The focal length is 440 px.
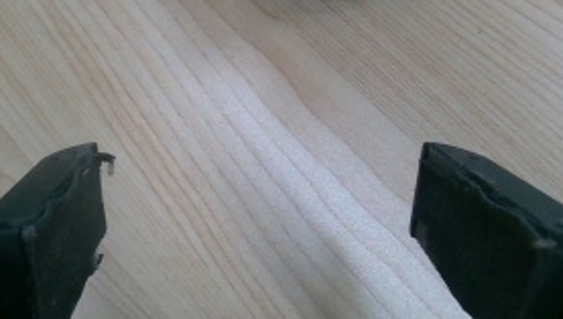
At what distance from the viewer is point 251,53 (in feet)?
0.59

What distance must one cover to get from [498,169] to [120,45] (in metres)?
0.15

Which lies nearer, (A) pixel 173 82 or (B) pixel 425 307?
(B) pixel 425 307

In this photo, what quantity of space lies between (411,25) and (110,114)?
0.13 meters

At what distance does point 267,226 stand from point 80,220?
0.09 metres

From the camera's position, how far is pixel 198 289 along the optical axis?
149 millimetres

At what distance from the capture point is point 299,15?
0.610ft

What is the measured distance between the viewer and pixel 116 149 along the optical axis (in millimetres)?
165

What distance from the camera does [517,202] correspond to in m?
0.07

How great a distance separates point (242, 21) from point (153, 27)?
39 mm

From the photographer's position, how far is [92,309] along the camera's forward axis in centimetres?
14.5

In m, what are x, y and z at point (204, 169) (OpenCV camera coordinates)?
(-0.029, 0.004, 0.163)

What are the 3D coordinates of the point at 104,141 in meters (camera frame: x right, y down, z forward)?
(-0.069, -0.007, 0.166)

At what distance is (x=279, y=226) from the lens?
156 millimetres

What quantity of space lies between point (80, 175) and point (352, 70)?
4.89 inches

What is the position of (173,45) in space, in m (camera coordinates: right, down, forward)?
(-0.045, -0.048, 0.180)

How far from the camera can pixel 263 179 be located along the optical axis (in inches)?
6.38

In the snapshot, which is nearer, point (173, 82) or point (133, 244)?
point (133, 244)

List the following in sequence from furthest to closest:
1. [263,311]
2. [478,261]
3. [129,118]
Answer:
[129,118] → [263,311] → [478,261]

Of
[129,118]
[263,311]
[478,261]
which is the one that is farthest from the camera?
[129,118]

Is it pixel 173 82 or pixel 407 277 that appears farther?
pixel 173 82

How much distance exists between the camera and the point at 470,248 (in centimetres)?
8.4
